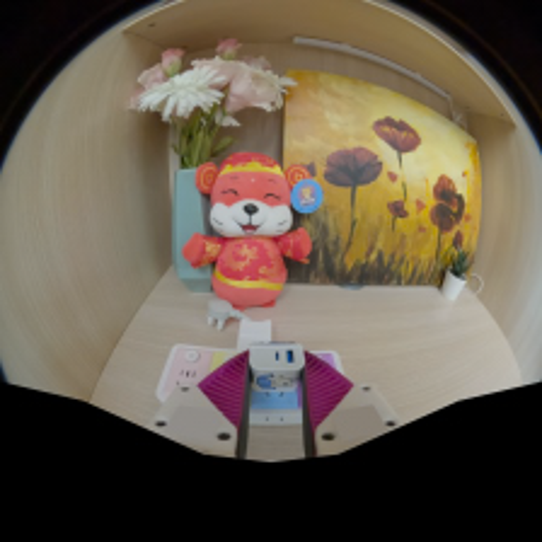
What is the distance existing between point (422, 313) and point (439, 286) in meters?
0.134

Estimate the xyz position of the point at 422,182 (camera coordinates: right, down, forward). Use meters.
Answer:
(0.282, -0.164, 0.293)

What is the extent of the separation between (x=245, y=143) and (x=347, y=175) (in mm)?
181

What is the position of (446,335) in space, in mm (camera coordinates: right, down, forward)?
(300, 111, 252)

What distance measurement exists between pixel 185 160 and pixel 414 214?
39.8 cm

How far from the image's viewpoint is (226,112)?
23.3 centimetres

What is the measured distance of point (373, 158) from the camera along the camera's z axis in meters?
0.289

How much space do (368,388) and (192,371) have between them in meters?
0.164

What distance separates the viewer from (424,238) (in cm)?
33.0

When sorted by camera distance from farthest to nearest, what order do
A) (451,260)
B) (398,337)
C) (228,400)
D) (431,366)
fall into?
(451,260) → (398,337) → (431,366) → (228,400)

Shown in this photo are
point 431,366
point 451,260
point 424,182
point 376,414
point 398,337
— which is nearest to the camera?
point 376,414

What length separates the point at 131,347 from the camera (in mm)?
237

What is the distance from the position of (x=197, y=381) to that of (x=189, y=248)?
17.2cm

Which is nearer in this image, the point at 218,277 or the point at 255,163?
the point at 255,163

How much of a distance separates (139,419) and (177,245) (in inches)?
10.05

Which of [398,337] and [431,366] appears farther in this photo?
[398,337]

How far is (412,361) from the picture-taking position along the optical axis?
22.3 centimetres

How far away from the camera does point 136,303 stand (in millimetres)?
300

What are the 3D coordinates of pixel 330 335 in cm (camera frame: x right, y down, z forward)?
(8.2, 9.0, 27.7)

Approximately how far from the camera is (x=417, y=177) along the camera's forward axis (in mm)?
291

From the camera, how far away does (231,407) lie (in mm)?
83

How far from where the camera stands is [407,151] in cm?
27.5
